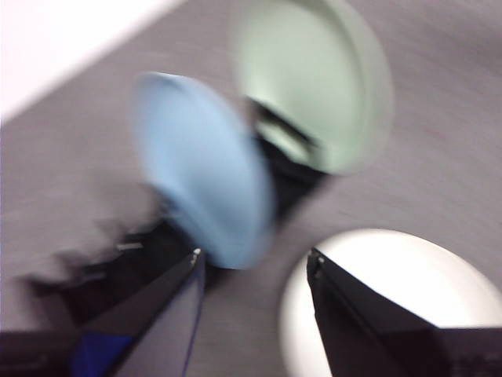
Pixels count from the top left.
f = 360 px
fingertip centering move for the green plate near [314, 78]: right: 2.6 inches; up: 1.9 inches
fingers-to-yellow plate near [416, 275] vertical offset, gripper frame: down: 5.7 inches
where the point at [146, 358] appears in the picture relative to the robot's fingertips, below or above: below
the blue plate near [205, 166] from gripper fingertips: 11.4 inches
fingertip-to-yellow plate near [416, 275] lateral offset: right: 6.6 inches
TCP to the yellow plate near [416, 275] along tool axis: 8.1 inches
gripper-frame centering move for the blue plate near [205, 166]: left: 2.4 inches; down: 1.8 inches
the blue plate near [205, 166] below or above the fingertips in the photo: above
